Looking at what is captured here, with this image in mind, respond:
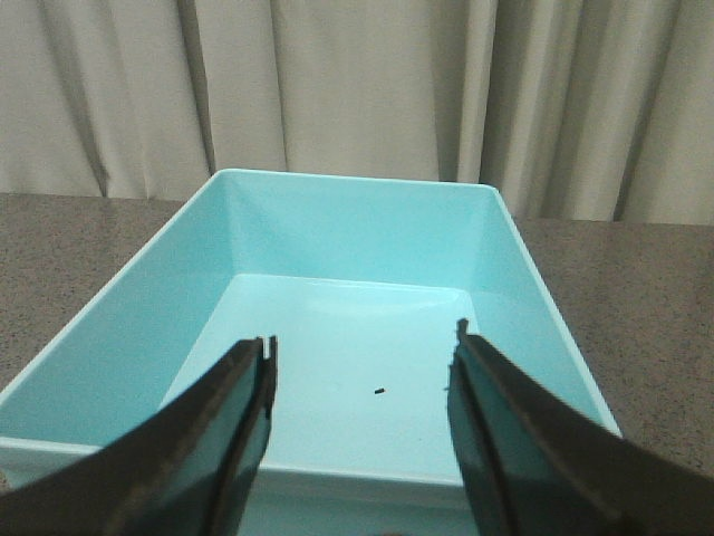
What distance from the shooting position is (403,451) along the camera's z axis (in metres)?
0.325

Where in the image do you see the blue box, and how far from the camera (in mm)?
[346,240], 483 mm

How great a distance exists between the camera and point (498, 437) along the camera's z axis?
0.090 metres

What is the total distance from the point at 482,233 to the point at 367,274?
0.109 metres

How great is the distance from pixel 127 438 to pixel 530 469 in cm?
5.6

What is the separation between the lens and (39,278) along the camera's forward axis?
492mm

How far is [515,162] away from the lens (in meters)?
0.668

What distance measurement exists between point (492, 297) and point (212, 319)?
0.220 meters

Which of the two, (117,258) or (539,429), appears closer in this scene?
(539,429)

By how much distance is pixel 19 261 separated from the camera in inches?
20.41

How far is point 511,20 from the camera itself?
614mm

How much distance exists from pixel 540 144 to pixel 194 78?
1.359 feet

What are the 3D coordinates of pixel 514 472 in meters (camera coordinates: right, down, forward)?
(0.024, 0.034, 0.083)

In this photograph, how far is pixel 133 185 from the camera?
0.669m

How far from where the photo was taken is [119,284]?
0.297 meters

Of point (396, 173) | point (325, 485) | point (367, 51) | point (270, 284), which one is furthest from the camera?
point (396, 173)

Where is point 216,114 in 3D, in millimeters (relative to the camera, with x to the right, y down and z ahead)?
(-157, -144, 613)

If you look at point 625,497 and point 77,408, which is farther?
point 77,408
